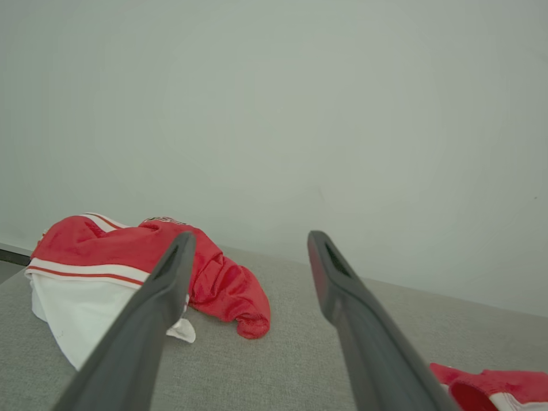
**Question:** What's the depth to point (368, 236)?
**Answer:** Point (368, 236) sits about 0.732 m away.

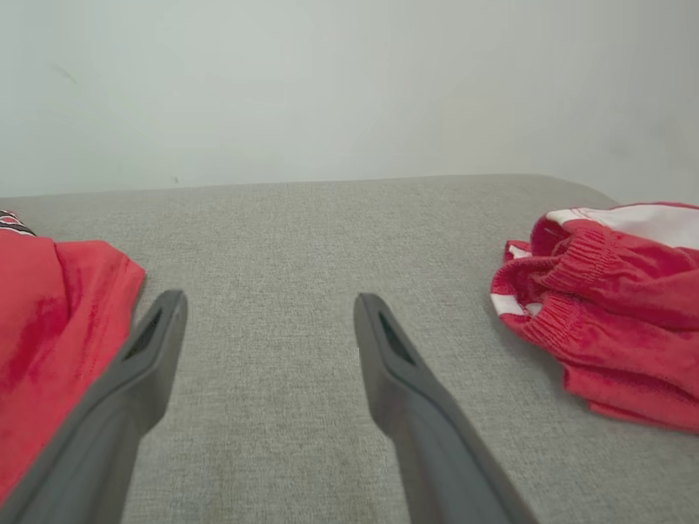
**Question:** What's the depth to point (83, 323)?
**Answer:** Point (83, 323) sits about 0.199 m away.

